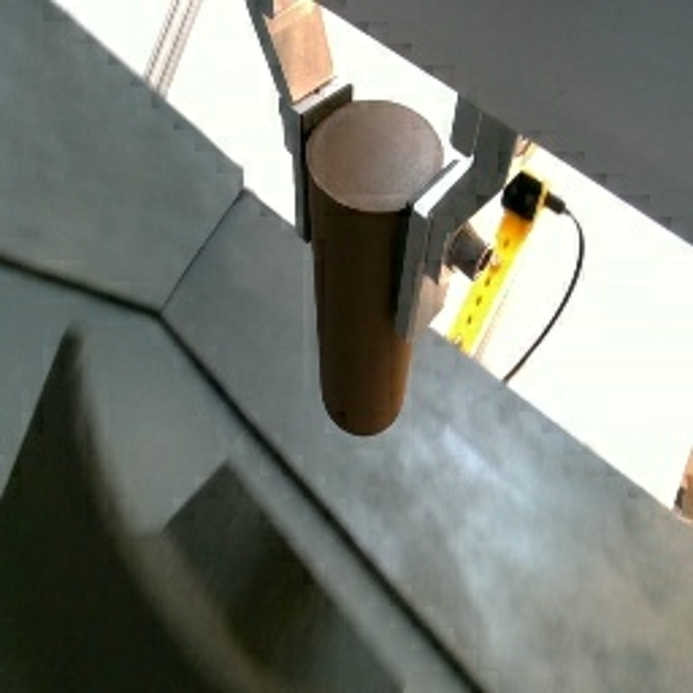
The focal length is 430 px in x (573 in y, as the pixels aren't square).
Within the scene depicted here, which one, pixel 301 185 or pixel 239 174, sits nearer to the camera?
pixel 301 185

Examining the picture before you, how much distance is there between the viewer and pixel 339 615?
0.605 feet

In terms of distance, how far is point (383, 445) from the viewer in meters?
0.365

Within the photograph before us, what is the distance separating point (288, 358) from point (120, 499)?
30.2 cm

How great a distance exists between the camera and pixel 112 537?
11.3cm

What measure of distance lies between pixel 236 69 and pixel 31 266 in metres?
0.564

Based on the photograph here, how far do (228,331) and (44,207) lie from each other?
178mm

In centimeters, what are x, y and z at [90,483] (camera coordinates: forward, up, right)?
(12.0, -2.9, -7.1)

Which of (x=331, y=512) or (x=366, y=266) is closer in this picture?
(x=366, y=266)

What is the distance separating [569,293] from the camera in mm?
455

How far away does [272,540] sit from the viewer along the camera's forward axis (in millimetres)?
203

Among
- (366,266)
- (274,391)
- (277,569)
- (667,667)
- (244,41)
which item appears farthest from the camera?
(244,41)

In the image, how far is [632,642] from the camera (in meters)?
0.283

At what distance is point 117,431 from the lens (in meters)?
0.260

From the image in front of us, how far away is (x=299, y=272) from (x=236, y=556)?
330 millimetres

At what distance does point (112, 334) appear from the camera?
366 millimetres

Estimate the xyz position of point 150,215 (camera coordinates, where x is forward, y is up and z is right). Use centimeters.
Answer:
(45.9, 11.0, -20.5)

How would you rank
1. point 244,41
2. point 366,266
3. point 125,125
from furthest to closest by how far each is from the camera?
point 244,41 > point 125,125 > point 366,266

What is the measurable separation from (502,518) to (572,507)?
0.199 feet

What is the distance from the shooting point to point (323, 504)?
0.335m

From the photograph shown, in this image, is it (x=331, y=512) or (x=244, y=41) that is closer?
(x=331, y=512)

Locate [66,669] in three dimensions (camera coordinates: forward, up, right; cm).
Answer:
(11.6, -6.7, -7.5)

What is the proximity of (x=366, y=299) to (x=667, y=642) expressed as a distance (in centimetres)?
30.6
